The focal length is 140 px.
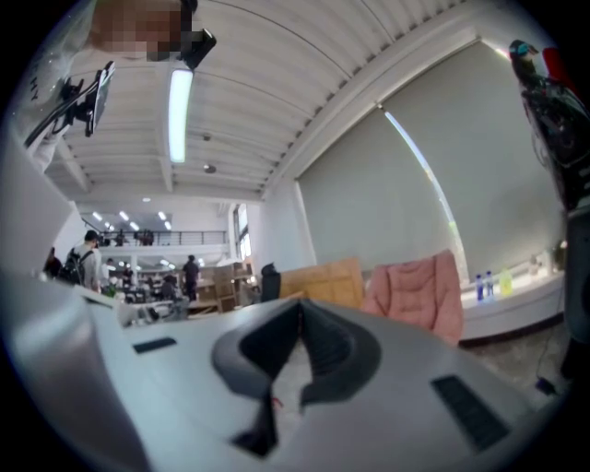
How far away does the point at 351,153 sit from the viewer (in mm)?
1507

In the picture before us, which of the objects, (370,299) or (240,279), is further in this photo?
(240,279)

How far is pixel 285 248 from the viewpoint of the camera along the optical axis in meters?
2.373

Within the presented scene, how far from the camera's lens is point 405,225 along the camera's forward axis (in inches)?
42.76

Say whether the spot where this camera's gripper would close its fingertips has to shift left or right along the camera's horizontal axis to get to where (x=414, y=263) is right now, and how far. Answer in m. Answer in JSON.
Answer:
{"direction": "right", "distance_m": 0.847}

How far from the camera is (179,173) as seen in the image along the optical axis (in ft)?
6.114

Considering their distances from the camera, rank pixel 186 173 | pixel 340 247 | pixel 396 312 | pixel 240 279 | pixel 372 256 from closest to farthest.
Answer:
1. pixel 396 312
2. pixel 372 256
3. pixel 340 247
4. pixel 186 173
5. pixel 240 279

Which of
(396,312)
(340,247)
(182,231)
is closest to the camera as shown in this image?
(396,312)

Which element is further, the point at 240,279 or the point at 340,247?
the point at 240,279

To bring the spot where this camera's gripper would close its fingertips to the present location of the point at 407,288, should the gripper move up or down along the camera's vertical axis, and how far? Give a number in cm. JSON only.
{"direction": "down", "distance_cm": 33.8}

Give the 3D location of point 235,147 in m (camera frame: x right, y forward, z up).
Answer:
(-0.945, 1.803, 1.275)

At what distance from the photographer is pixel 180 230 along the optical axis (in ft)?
12.838

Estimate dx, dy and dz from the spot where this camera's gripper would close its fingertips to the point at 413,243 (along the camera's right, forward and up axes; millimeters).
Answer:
(1031, 919, -49)

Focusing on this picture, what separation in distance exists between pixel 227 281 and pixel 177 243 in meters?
2.954

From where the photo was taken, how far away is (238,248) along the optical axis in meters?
4.230

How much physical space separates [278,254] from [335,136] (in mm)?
2110

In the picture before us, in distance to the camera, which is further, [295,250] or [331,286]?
[295,250]

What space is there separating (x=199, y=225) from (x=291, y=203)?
398.9cm

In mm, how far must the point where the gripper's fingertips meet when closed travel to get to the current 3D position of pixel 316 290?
1701

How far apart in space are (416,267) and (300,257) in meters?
1.496

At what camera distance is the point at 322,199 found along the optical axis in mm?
1927

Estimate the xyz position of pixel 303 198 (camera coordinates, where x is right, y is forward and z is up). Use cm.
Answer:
(9.2, 225.4, 55.8)

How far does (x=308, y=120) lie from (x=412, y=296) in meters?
2.275

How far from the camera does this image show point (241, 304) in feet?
7.702

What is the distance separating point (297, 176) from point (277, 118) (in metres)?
0.993

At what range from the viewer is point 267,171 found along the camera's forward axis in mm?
2539

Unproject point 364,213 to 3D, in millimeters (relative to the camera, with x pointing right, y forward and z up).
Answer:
(723, 1422, 207)
